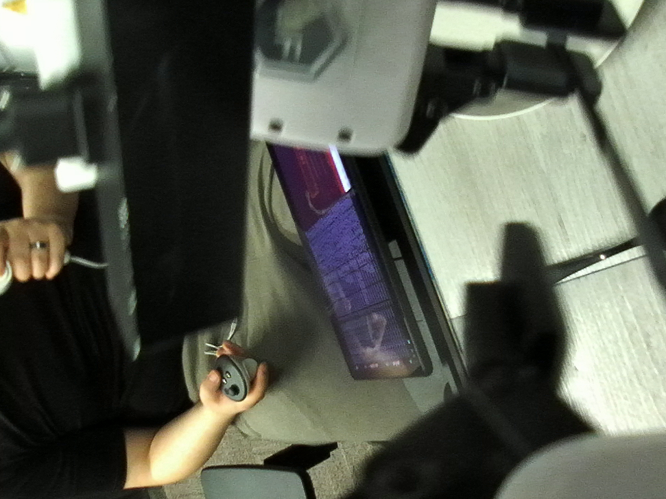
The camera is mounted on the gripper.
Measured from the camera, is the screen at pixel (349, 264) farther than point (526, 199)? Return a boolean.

True

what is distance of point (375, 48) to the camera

It's roughly 25.9 centimeters from the lens.

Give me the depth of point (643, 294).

Its depth is about 51.2 centimeters.

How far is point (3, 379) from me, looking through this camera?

108.5 centimeters or so.

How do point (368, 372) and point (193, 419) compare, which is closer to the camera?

Point (368, 372) sits closer.

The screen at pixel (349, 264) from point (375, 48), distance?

45.9 centimeters or so.

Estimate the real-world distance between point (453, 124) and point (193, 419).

Best guess: 74.2 centimeters.

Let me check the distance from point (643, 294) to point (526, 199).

Around 11.2 centimeters.

